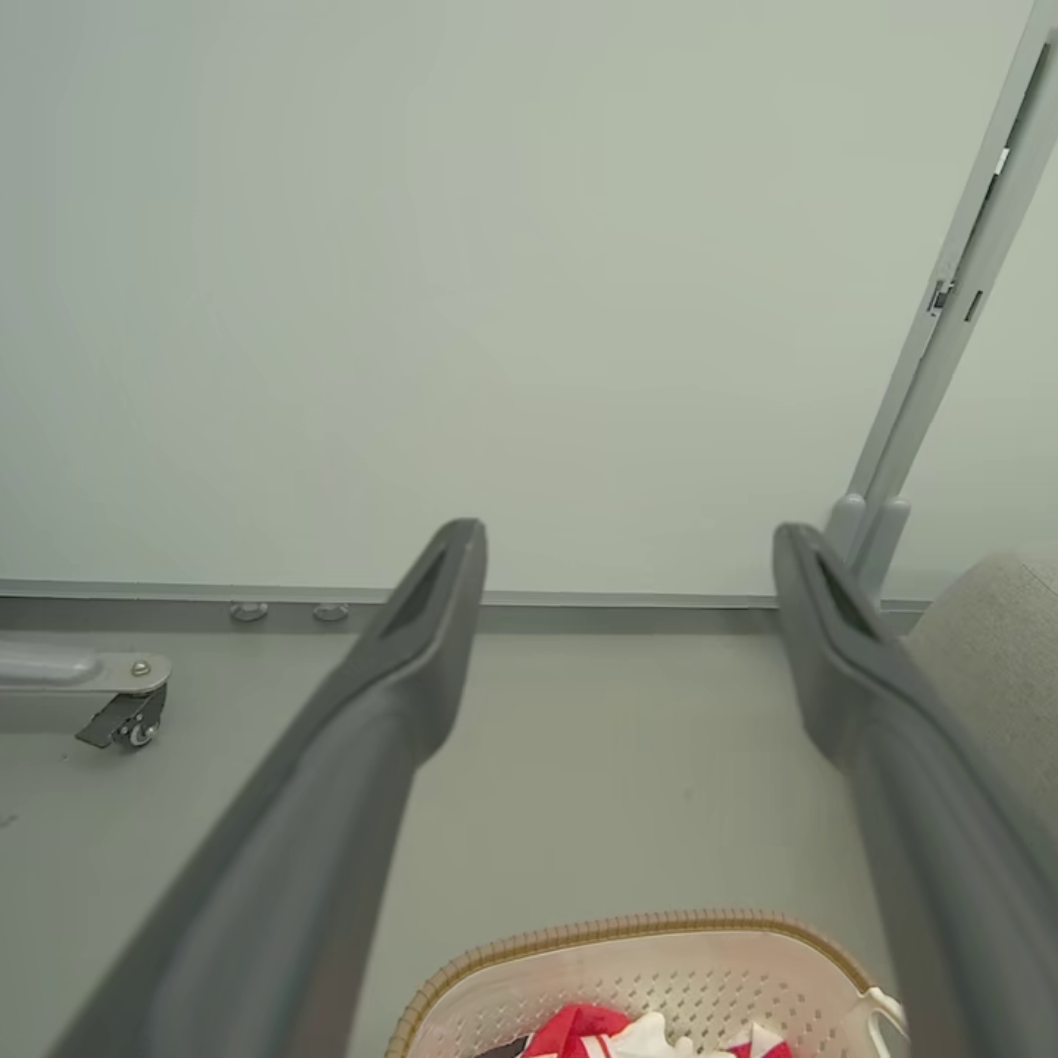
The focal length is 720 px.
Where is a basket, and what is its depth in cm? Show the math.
Pixel: (679, 976)
Endpoints: (422, 984), (875, 984)
Size in pixels = 875 - 422 = 453 px
Actual size ≈ 26.3 cm
Depth = focal length * actual size / size in pixels = 720 * 26.3 / 453 = 41.8 cm
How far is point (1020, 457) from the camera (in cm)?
88.7
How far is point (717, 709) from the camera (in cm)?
81.9
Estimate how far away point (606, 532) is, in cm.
80.1
